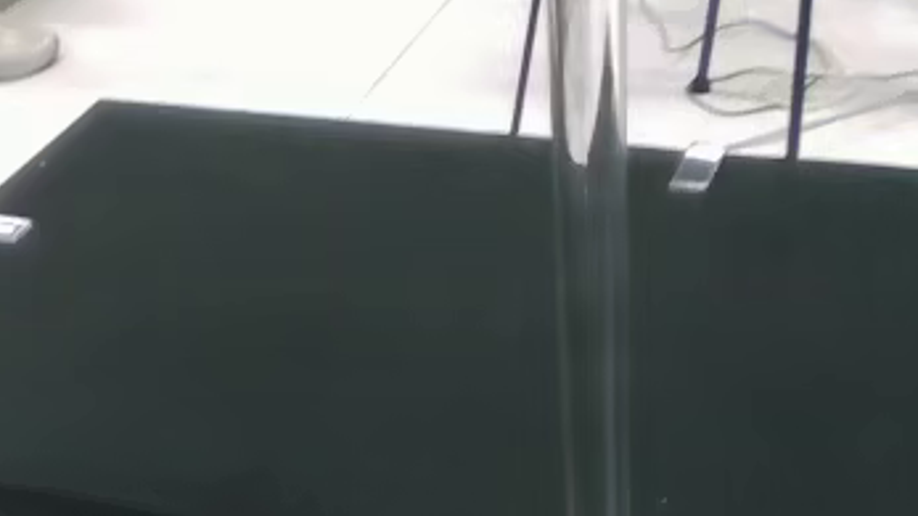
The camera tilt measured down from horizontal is 31°.
